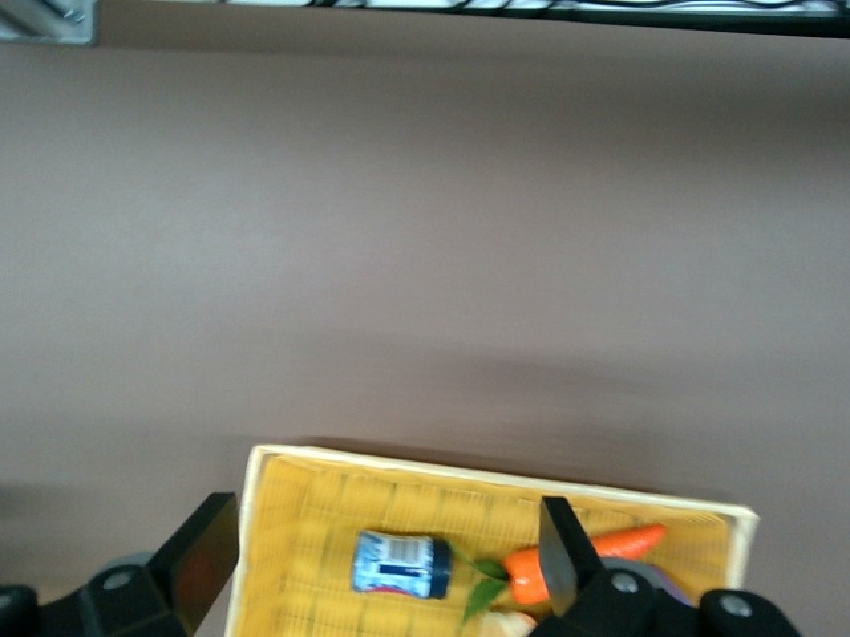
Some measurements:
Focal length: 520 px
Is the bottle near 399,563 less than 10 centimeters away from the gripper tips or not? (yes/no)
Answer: no
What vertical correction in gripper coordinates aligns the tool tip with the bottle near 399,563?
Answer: down: 16.2 centimeters
